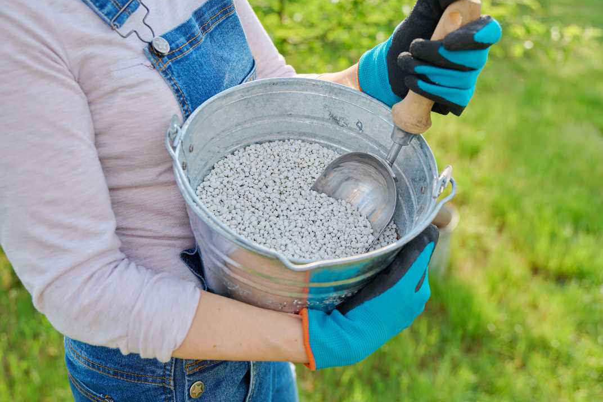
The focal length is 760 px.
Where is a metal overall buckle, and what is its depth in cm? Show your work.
Pixel: (154, 39)
Opposite edges: (120, 9), (168, 52)
Size in pixels = √((168 − 120)² + (52 − 9)²) = 64 px
True size ≈ 6.2 cm
Distance from the camera = focal length × true size ÷ size in pixels = 760 × 6.2 ÷ 64 = 73.6 cm
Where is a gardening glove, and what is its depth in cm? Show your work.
Pixel: (372, 309)
Opposite edges: (307, 365), (436, 240)
Size in pixels = √((436 − 307)² + (365 − 240)²) = 180 px
True size ≈ 18.0 cm
Distance from the camera = focal length × true size ÷ size in pixels = 760 × 18.0 ÷ 180 = 76.0 cm
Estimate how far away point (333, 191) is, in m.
0.873
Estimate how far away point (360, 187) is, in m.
0.865
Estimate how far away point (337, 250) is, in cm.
80.1
